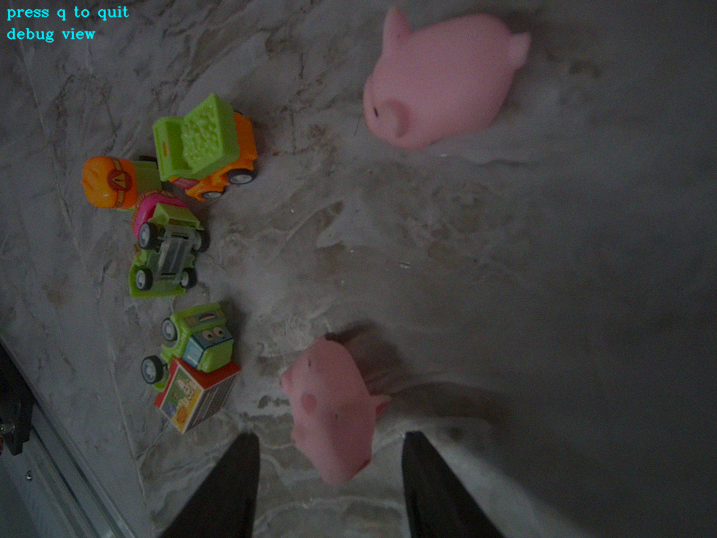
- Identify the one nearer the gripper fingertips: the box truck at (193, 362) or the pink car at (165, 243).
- The box truck
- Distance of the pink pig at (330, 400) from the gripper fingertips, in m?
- Approximately 0.015 m
